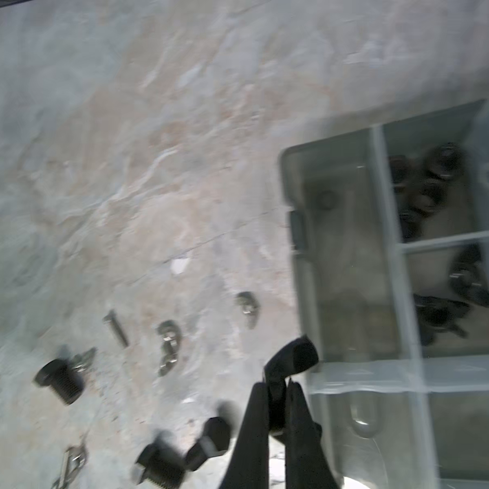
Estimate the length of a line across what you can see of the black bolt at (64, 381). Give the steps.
True span ≈ 4.2 cm
Edge pixels: (43, 367), (81, 392)
Apparent span = √((81 − 43)² + (392 − 367)²) = 45 px
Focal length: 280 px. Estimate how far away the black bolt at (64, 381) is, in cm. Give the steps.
Distance from the camera = focal length × true span / apparent span = 280 × 4.2 / 45 = 26.1 cm
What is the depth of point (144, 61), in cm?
30.0
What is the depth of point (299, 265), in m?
0.21
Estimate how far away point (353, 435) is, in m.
0.20
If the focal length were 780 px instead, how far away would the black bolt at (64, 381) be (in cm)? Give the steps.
Distance from the camera = focal length × true span / apparent span = 780 × 4.2 / 45 = 72.8 cm
